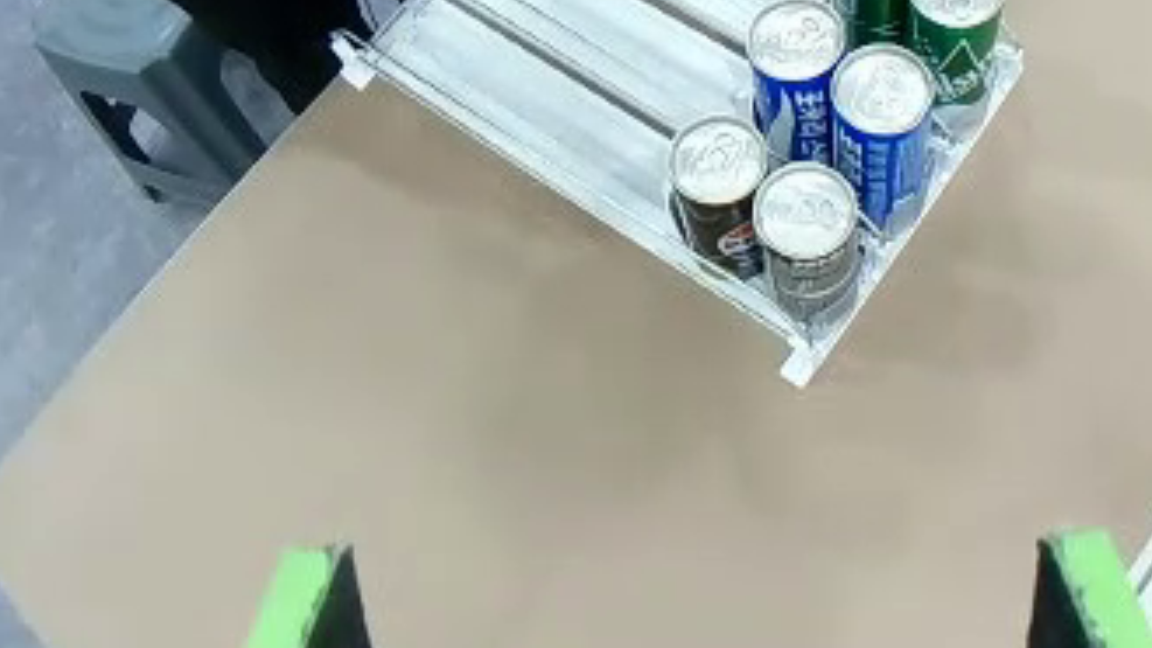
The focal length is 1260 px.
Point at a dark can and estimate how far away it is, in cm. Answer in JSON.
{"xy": [716, 162], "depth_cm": 64.1}
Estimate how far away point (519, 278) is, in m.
0.760
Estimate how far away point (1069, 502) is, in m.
0.668
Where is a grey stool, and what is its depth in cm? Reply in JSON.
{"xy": [124, 54], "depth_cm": 145.6}
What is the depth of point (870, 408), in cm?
70.4
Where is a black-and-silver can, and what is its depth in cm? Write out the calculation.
Pixel: (803, 215)
Opposite edges: (761, 243), (859, 243)
Span in pixels = 859 − 761 = 98 px
Real span ≈ 4.9 cm
Distance = focal length × real span ÷ span in pixels = 1260 × 4.9 ÷ 98 = 63.0 cm
